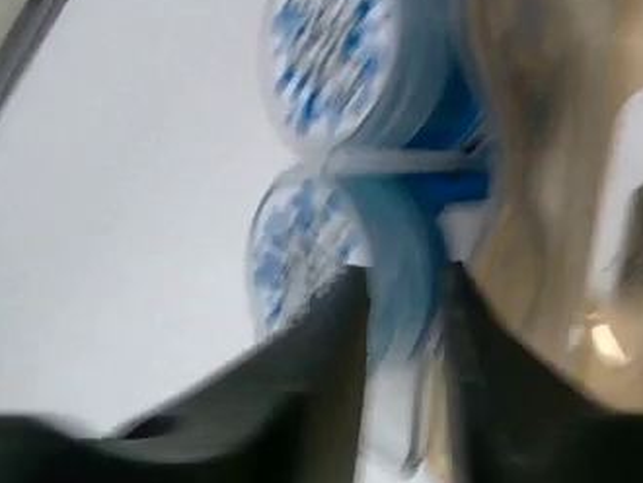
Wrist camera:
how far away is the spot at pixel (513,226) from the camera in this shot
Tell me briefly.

Maybe 221 mm.

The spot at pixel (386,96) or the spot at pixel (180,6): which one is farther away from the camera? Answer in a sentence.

The farther one is the spot at pixel (180,6).

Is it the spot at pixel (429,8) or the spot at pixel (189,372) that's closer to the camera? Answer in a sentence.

The spot at pixel (429,8) is closest.

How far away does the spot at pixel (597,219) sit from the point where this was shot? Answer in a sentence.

That's 231 mm.

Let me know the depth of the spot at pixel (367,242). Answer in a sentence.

I'd estimate 205 mm.

